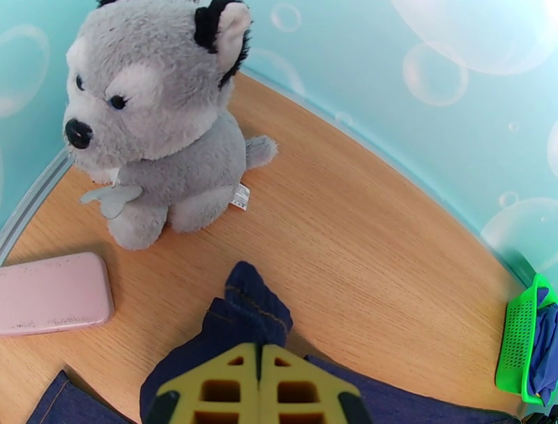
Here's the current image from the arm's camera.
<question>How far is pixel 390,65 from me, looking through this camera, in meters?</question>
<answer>0.342 meters.</answer>
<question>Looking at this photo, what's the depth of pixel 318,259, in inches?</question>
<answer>13.0 inches.</answer>
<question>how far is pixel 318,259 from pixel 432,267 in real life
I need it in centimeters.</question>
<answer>20.1 centimeters.</answer>
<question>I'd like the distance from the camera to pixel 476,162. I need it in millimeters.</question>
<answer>381 millimeters.</answer>
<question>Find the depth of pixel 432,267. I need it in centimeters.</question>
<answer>38.0 centimeters.</answer>
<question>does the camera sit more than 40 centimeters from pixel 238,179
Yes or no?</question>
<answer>No.</answer>
